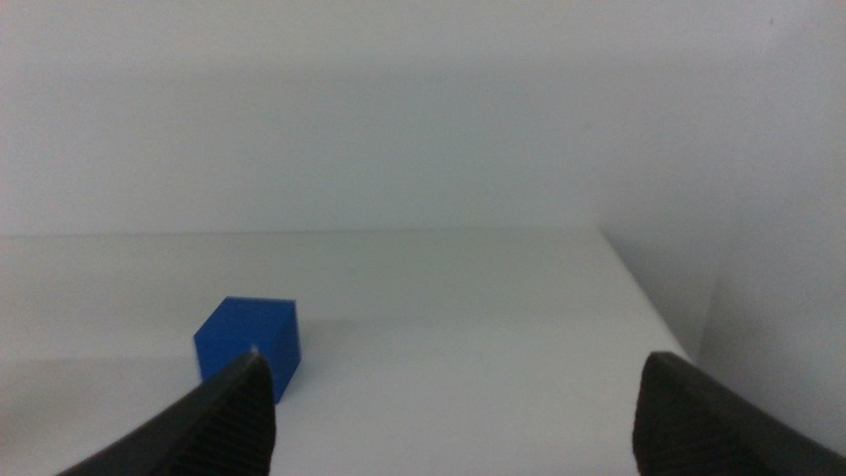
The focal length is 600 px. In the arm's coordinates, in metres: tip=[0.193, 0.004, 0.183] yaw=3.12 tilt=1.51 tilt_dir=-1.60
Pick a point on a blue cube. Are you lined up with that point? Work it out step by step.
Blue cube: at (251, 323)
Going straight down, the gripper lands: below the picture
Gap right in the picture ≈ -0.118 m
Gap up in the picture ≈ 0.252 m
Picture right, in the arm's axes = (cos(yaw), sin(yaw)) = (cos(3.12), sin(3.12)) = (-1.000, 0.022)
Picture up, in the arm's axes = (-sin(yaw), cos(yaw)) = (-0.022, -1.000)
Move = gap right * picture right + gap up * picture up = -0.118 * (-1.000, 0.022) + 0.252 * (-0.022, -1.000) = (0.112, -0.255) m
Goal = tip + move = (0.193, 0.004) + (0.112, -0.255) = (0.305, -0.251) m
Distance to move = sqrt(0.112^2 + (-0.255)^2) = 0.279 m
Lined up (within 0.02 m)? 0.279 >= 0.02, so no
